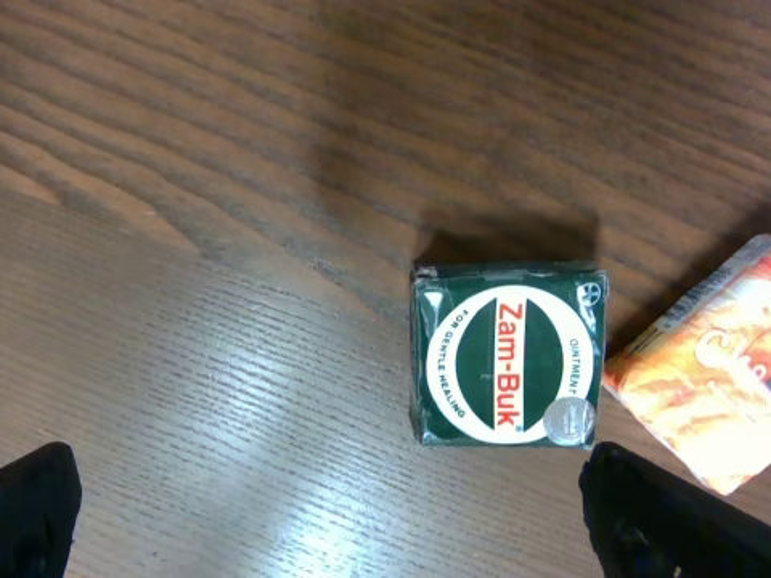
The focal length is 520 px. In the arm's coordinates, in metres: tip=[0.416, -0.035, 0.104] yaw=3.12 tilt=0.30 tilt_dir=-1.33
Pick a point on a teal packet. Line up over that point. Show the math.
Teal packet: at (505, 315)
Spot straight below the gripper: (346, 328)
Error right in the picture ~ 0.054 m
Error up in the picture ~ 0.012 m
Picture right, in the arm's axes = (cos(yaw), sin(yaw)) = (cos(3.12), sin(3.12)) = (-1.000, 0.022)
Picture up, in the arm's axes = (-sin(yaw), cos(yaw)) = (-0.022, -1.000)
Move = error right * picture right + error up * picture up = 0.054 * (-1.000, 0.022) + 0.012 * (-0.022, -1.000) = (-0.054, -0.011) m
Target = tip + move = (0.416, -0.035) + (-0.054, -0.011) = (0.362, -0.046) m
Length of the move = sqrt((-0.054)**2 + (-0.011)**2) = 0.055 m
Lined up before moving (within 0.02 m)? 0.055 >= 0.02, so no
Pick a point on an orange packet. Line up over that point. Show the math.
Orange packet: at (723, 378)
Spot straight below the gripper: (346, 328)
Error right in the picture ~ 0.123 m
Error up in the picture ~ -0.006 m
Picture right, in the arm's axes = (cos(yaw), sin(yaw)) = (cos(3.12), sin(3.12)) = (-1.000, 0.022)
Picture up, in the arm's axes = (-sin(yaw), cos(yaw)) = (-0.022, -1.000)
Move = error right * picture right + error up * picture up = 0.123 * (-1.000, 0.022) + (-0.006) * (-0.022, -1.000) = (-0.123, 0.009) m
Target = tip + move = (0.416, -0.035) + (-0.123, 0.009) = (0.293, -0.026) m
Length of the move = sqrt((-0.123)**2 + 0.009**2) = 0.123 m
Lined up before moving (within 0.02 m)? 0.123 >= 0.02, so no
